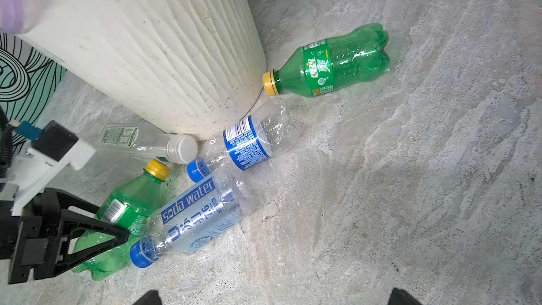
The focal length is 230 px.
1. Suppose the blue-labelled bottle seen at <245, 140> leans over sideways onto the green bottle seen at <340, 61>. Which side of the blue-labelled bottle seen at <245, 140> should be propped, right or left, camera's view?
right
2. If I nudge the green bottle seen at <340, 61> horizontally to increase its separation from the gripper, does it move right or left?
right
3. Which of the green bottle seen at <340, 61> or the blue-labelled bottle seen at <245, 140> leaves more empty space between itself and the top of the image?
the blue-labelled bottle
